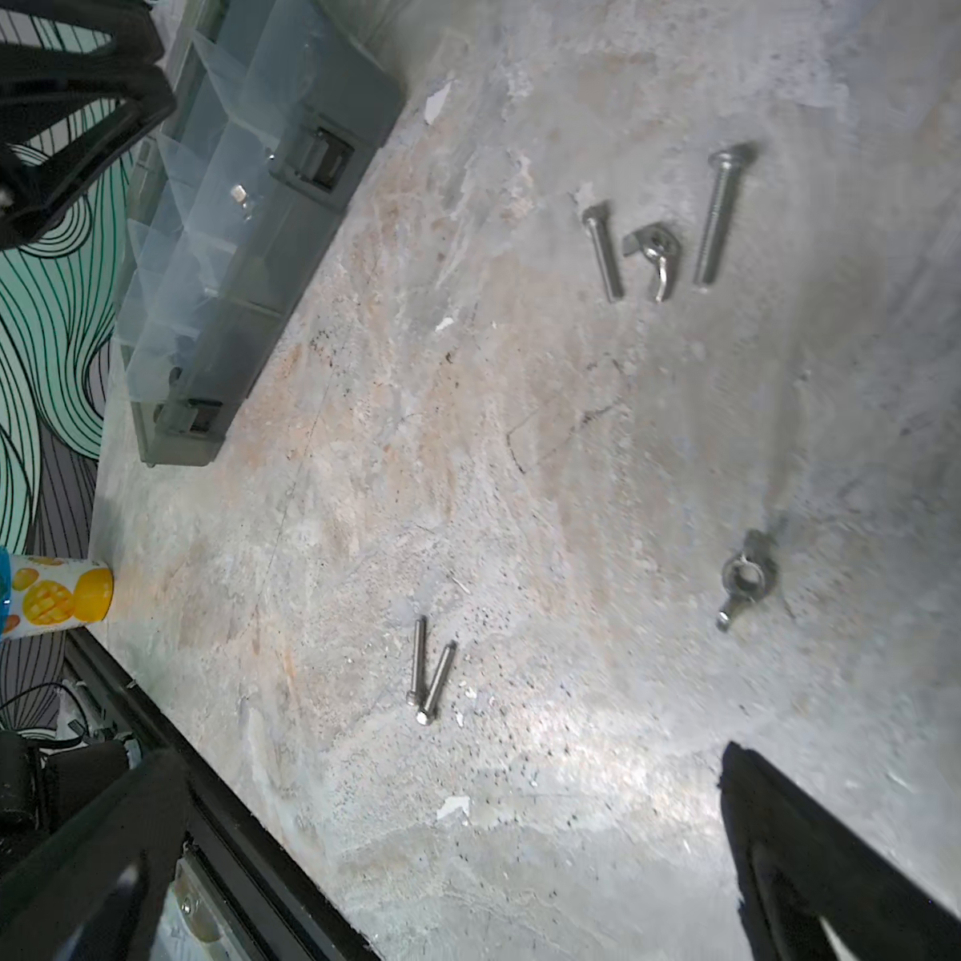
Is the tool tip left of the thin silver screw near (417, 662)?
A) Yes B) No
B
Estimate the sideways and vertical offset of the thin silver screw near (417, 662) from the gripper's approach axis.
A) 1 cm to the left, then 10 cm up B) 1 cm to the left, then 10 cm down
B
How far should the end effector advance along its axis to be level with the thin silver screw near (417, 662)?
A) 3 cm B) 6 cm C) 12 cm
C
